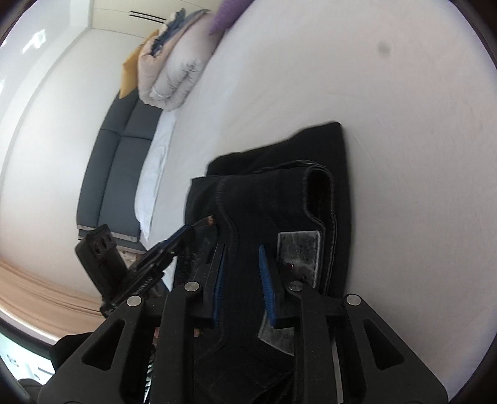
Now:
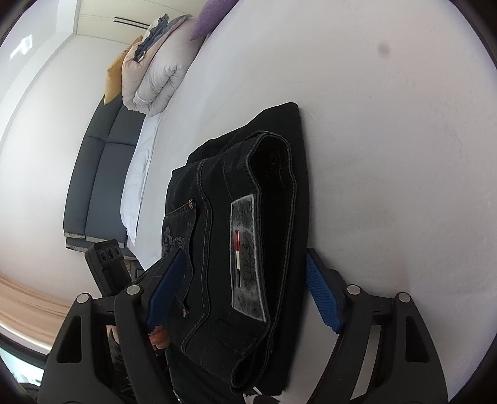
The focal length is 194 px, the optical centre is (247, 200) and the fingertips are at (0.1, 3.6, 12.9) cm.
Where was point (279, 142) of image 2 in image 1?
[324, 175]
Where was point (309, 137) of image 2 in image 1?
[353, 167]
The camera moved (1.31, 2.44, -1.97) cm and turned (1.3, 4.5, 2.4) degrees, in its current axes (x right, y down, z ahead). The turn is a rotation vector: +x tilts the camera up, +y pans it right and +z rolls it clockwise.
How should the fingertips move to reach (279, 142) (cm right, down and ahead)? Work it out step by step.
In image 1: (324, 175)
Lens distortion: small
With the camera's turn undone = (324, 175) rotated by (-1.3, -4.5, -2.4) degrees = (306, 177)
Shift in y = 177 − 142 = 35 px
Pixels from centre = 177 − 200 = -23 px
Depth = (focal length × move down − pixels from centre × move ahead) / shift = (194 × 2.44 − (-23) × (-1.97)) / 35 = (473.36 − 45.31) / 35 = 428.05 / 35 = 12.2 cm
Right of the camera ≈ 2.1 cm
Down from the camera ≈ -3.9 cm
From the fingertips = (right, down, depth) − fingertips = (2.1, -3.9, 12.2) − (0.1, 3.6, 12.9) = (2.0, -7.5, -0.7) cm
Is that point where the fingertips would close? no
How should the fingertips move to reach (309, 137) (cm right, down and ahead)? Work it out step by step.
In image 1: (353, 167)
Lens distortion: large, but it has little effect on this depth
With the camera's turn undone = (353, 167) rotated by (-1.3, -4.5, -2.4) degrees = (332, 169)
Shift in y = 169 − 137 = 32 px
Pixels from centre = 169 − 200 = -31 px
Depth = (focal length × move down − pixels from centre × move ahead) / shift = (194 × 2.44 − (-31) × (-1.97)) / 32 = (473.36 − 61.07) / 32 = 412.29 / 32 = 12.9 cm
Right of the camera ≈ 4.5 cm
Down from the camera ≈ -4.6 cm
From the fingertips = (right, down, depth) − fingertips = (4.5, -4.6, 12.9) − (0.1, 3.6, 12.9) = (4.4, -8.2, 0.0) cm
Is that point where the fingertips would close? no
